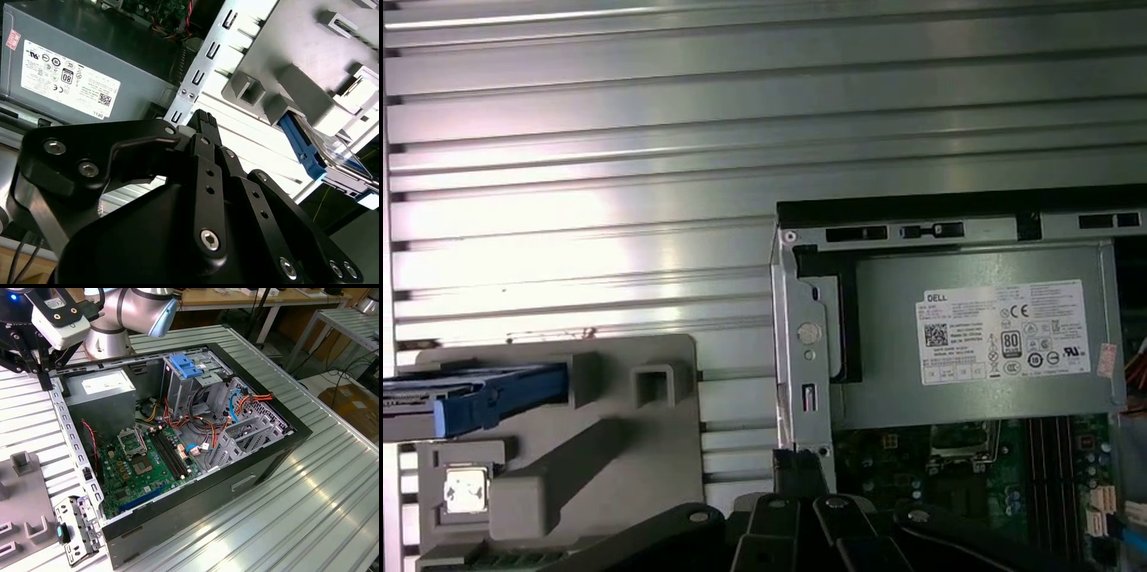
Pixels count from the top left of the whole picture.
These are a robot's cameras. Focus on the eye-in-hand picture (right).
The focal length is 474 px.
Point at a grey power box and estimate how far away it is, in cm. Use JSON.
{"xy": [980, 340], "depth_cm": 21.2}
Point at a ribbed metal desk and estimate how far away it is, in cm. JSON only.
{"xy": [624, 120], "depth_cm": 37.8}
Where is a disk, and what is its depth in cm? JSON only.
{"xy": [480, 399], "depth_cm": 22.6}
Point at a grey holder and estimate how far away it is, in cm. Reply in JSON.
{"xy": [624, 457], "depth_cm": 36.1}
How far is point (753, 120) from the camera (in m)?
0.379
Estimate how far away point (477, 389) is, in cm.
23.4
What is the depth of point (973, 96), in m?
0.380
